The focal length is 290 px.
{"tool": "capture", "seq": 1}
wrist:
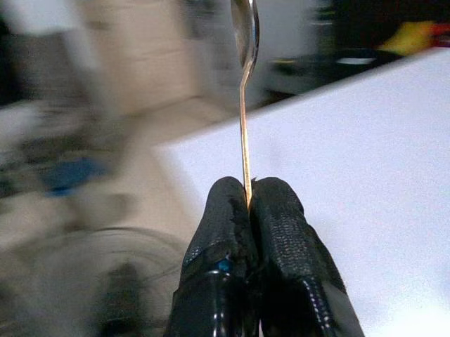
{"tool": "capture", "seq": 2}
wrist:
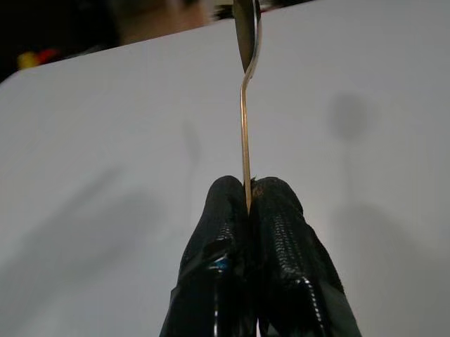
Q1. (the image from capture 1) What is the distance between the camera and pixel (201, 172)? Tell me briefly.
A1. Maybe 38.7 cm.

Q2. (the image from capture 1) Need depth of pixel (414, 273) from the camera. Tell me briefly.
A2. Around 22.0 cm.

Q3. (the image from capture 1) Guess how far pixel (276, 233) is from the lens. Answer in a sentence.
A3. I'd say 6.5 cm.

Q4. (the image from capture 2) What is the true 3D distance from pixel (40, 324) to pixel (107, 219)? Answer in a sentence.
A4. I get 7.8 cm.

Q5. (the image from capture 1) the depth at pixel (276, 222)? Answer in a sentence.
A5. The depth is 6.8 cm.

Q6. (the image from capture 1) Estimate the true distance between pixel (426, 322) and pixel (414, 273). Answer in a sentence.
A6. They're about 4.0 cm apart.

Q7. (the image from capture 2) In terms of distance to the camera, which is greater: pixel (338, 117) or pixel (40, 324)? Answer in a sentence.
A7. The more distant is pixel (338, 117).

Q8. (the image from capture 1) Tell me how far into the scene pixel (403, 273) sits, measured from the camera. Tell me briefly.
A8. Estimated at 22.2 cm.

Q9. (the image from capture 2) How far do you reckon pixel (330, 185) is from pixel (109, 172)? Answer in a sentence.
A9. I'd say 19.7 cm.

